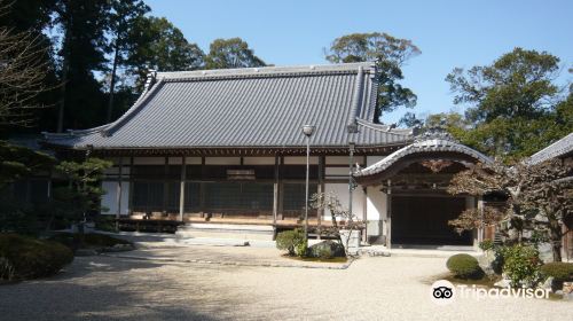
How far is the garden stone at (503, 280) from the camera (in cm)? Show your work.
Edges: (493, 285), (510, 285)
Physical span ≈ 37.2 cm
Span in pixels = 510 - 493 = 17 px
Focal length ≈ 500 px
Depth = focal length · physical span / span in pixels = 500 · 37.2 / 17 = 1094.1 cm
